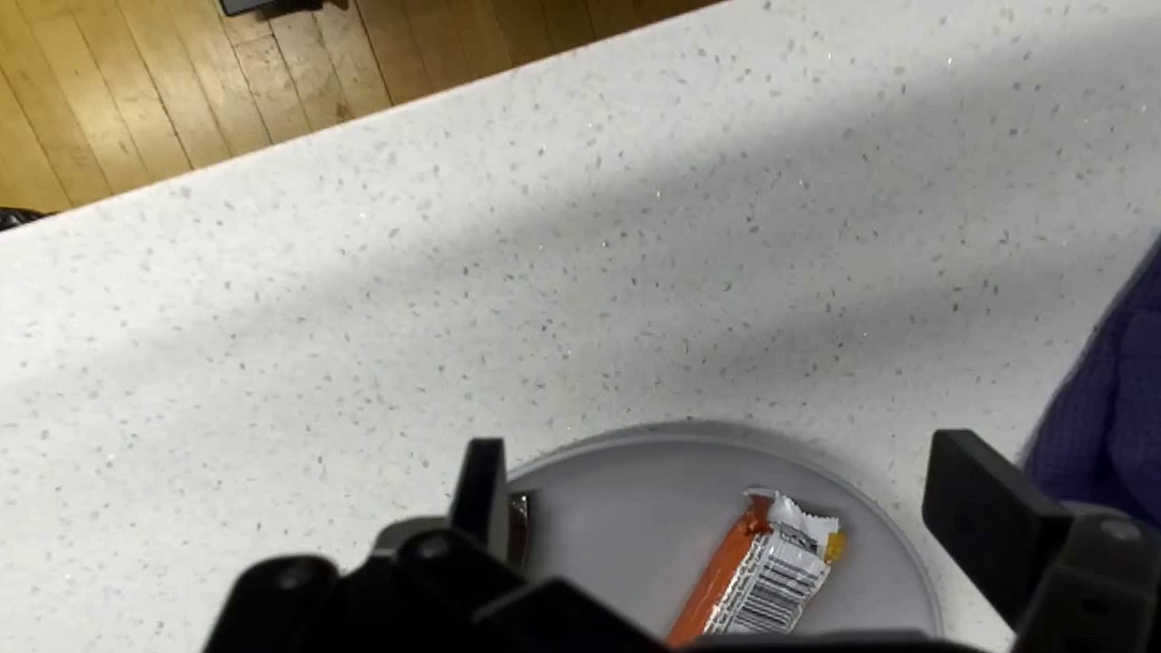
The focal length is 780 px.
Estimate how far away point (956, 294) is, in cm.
31.1
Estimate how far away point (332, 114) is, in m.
1.093
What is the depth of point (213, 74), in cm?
105.9
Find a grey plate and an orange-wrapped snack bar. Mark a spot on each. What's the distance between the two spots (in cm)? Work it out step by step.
Grey plate: pixel (636, 505), depth ≈ 32.8 cm
Orange-wrapped snack bar: pixel (764, 572), depth ≈ 31.6 cm
Gap in the image plane ≈ 5.7 cm
Depth gap = 32.8 - 31.6 = 1.2 cm
Straight-line distance = √(gap in the image plane² + depth gap²) = √(5.7² + 1.2²) = 5.8 cm
